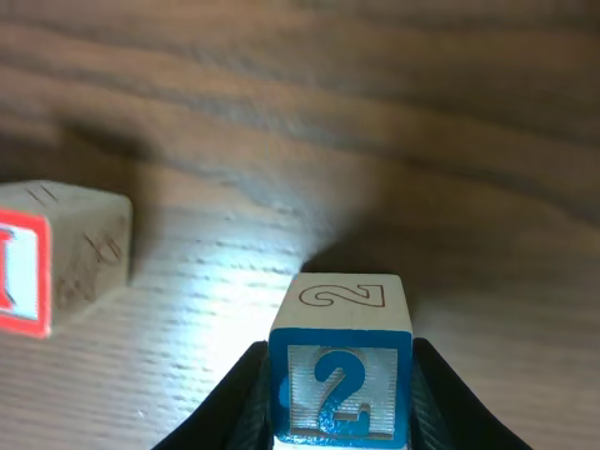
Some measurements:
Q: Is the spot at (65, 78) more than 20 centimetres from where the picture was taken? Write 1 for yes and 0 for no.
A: 0
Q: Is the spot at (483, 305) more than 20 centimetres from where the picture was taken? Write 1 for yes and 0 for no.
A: 0
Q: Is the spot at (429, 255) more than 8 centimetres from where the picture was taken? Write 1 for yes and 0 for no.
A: 1
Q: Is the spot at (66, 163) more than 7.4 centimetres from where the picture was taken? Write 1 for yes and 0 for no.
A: 1
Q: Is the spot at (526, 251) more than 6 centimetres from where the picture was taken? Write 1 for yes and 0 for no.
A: 1
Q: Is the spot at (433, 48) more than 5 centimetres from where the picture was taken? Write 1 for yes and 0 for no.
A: 1
